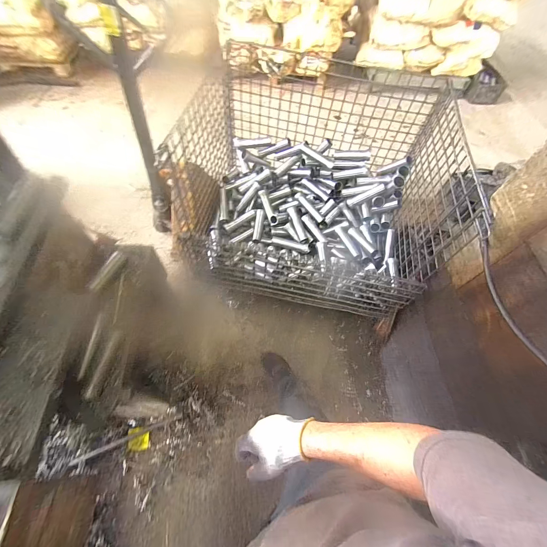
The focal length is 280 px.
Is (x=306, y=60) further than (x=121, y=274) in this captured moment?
Yes

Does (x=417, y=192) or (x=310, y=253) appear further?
(x=310, y=253)

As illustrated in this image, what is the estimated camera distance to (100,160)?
6.125 feet

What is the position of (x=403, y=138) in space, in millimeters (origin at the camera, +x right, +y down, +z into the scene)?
(633, -653, 1343)

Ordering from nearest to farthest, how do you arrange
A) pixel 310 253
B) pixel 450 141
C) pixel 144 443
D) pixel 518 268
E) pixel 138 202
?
1. pixel 518 268
2. pixel 450 141
3. pixel 144 443
4. pixel 310 253
5. pixel 138 202

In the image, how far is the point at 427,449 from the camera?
0.277 metres

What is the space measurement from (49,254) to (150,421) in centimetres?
81.2

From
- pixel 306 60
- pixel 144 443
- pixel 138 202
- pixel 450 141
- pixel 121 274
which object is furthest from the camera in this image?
pixel 306 60

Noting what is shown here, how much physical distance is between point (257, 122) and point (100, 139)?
1305mm

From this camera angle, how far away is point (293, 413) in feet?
2.504

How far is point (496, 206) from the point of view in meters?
0.805

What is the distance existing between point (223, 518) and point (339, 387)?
0.675 m

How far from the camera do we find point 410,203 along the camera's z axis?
1.247 m

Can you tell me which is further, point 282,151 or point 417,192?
point 282,151

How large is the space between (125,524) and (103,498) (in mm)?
124

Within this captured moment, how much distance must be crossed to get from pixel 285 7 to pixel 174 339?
2.416 m

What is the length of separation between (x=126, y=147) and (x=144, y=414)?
1.783m

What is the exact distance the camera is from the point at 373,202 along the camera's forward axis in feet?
4.557

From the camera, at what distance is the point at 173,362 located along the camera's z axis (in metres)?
1.239

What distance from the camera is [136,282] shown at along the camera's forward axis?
0.917m

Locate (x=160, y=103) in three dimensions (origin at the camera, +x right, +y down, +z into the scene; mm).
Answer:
(-779, -1165, 1899)

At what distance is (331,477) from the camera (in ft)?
1.633

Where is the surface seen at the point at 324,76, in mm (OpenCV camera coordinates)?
(440, -1692, 2379)
